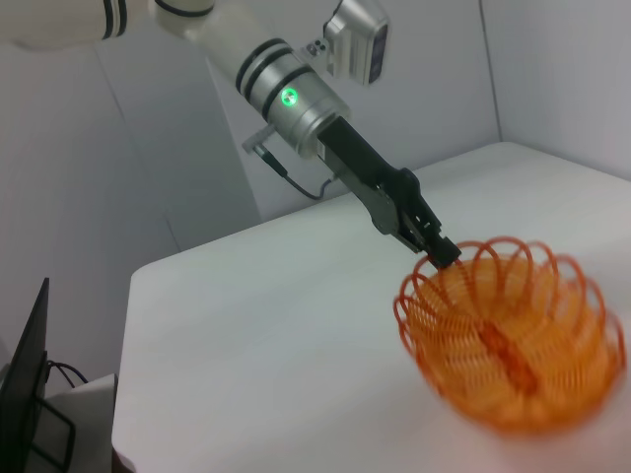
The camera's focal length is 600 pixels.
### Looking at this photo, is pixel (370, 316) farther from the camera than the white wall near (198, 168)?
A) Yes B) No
B

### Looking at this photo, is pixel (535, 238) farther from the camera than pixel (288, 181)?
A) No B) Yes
A

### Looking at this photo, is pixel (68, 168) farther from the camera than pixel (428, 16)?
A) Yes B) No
A

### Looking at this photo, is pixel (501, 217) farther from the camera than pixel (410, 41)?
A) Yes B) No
B

